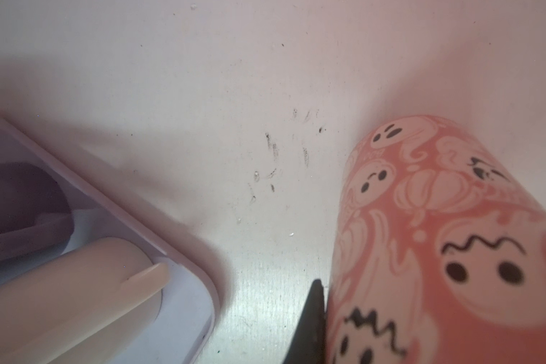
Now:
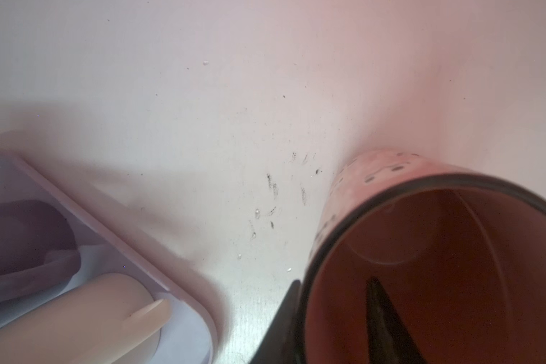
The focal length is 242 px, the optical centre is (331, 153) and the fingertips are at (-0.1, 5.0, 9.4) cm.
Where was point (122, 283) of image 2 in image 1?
[119, 247]
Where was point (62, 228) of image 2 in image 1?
[54, 192]
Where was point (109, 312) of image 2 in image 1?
[107, 275]
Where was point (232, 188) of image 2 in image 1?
[228, 149]
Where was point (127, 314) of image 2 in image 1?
[125, 277]
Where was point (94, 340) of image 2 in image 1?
[91, 301]
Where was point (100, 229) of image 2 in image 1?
[92, 193]
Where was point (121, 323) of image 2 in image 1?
[119, 286]
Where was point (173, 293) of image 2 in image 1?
[171, 257]
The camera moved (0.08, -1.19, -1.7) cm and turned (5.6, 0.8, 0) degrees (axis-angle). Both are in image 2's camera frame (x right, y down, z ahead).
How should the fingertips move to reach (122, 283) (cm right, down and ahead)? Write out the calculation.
Match in image 1: (119, 247)
Lens distortion: small
With the camera's turn undone = (119, 247) rotated by (-5.6, -0.8, 0) degrees = (103, 277)
Disparity in x = 103 − 122 = -19 px
Pixels from centre = 103 − 331 = -228 px
Depth = (focal length × move right − pixels from centre × move ahead) / disparity = (242 × 0.08 − (-228) × (-1.7)) / (-19) = (19.36 − 387.6) / (-19) = -368.24 / (-19) = 19.4 cm
Right of the camera ≈ -16.8 cm
Down from the camera ≈ 9.8 cm
From the fingertips = (right, down, depth) − fingertips = (-16.8, 9.8, 19.4) − (-0.1, 5.0, 9.4) = (-16.7, 4.8, 10.0) cm
Between the fingers? no
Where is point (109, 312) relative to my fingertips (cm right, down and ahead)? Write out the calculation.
Match in image 1: (107, 275)
Lens distortion: small
With the camera's turn undone = (107, 275) rotated by (-5.6, -0.8, 0) degrees = (87, 308)
Disparity in x = 87 − 109 = -22 px
Pixels from centre = 87 − 331 = -244 px
Depth = (focal length × move right − pixels from centre × move ahead) / disparity = (242 × 0.08 − (-244) × (-1.7)) / (-22) = (19.36 − 414.8) / (-22) = -395.44 / (-22) = 18.0 cm
Right of the camera ≈ -16.5 cm
Down from the camera ≈ 11.1 cm
From the fingertips = (right, down, depth) − fingertips = (-16.5, 11.1, 18.0) − (-0.1, 5.0, 9.4) = (-16.4, 6.1, 8.6) cm
Between the fingers? no
